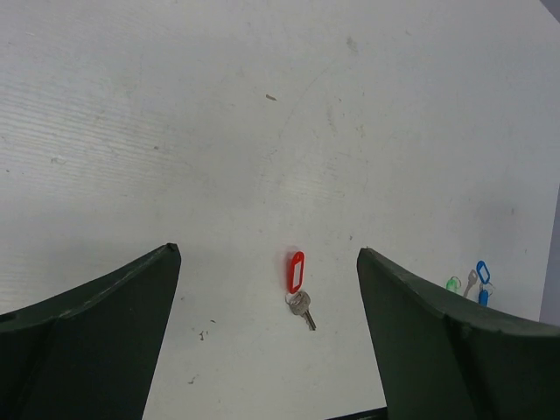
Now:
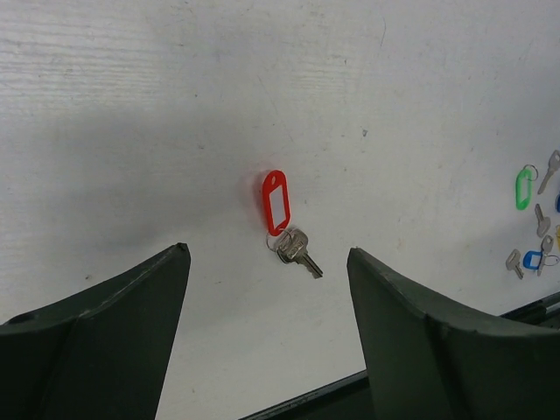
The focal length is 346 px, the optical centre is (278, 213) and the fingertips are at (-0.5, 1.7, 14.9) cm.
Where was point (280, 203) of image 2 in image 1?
[298, 273]
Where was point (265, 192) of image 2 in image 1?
[292, 263]
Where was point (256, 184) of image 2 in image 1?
[286, 258]
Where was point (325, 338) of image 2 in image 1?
[311, 381]
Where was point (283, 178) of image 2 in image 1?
[303, 257]
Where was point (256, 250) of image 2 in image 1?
[277, 302]
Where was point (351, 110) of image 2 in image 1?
[344, 223]
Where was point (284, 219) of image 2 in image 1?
[298, 283]
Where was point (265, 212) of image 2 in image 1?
[288, 277]
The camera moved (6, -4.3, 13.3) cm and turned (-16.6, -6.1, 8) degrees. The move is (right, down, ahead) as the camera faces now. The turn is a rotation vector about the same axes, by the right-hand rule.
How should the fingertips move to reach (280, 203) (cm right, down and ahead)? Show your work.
Same point in image 1: (298, 273)
Lens distortion: small
With the camera's turn undone = (298, 273) rotated by (16.6, 6.1, -8) degrees = (336, 166)
Shift in x = 336 - 280 = 56 px
Pixels from centre = 336 - 278 = 58 px
Depth = (focal length * move right - pixels from centre * move ahead) / shift = (346 * 6 - 58 * 13.3) / 56 = (2076 - 771.4) / 56 = 1304.6 / 56 = 23.3 cm
Right of the camera = (x - centre x) * depth / focal length = (280 - 278) * 23.3 / 346 = 0.1 cm
Down from the camera = (y - centre y) * depth / focal length = (203 - 213) * 23.3 / 346 = -0.7 cm
Offset = (right, down, depth) - fingertips = (0.1, -0.7, 23.3) - (-0.5, 1.7, 14.9) = (0.6, -2.4, 8.4) cm
Between the fingers? no
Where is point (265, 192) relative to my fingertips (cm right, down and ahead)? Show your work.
Same point in image 1: (292, 263)
Lens distortion: small
With the camera's turn undone = (292, 263) rotated by (16.6, 6.1, -8) degrees = (329, 157)
Shift in x = 329 - 265 = 64 px
Pixels from centre = 329 - 278 = 51 px
Depth = (focal length * move right - pixels from centre * move ahead) / shift = (346 * 6 - 51 * 13.3) / 64 = (2076 - 678.3) / 64 = 1397.7 / 64 = 21.8 cm
Right of the camera = (x - centre x) * depth / focal length = (265 - 278) * 21.8 / 346 = -0.8 cm
Down from the camera = (y - centre y) * depth / focal length = (192 - 213) * 21.8 / 346 = -1.3 cm
Offset = (right, down, depth) - fingertips = (-0.8, -1.3, 21.8) - (-0.5, 1.7, 14.9) = (-0.3, -3.0, 6.9) cm
Between the fingers? no
